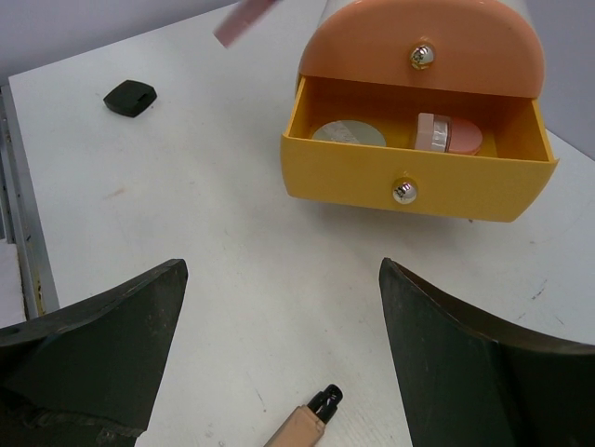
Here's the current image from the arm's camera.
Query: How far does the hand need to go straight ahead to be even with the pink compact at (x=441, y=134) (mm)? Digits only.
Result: 185
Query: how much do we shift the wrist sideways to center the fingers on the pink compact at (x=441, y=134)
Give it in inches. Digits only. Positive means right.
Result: +5.2
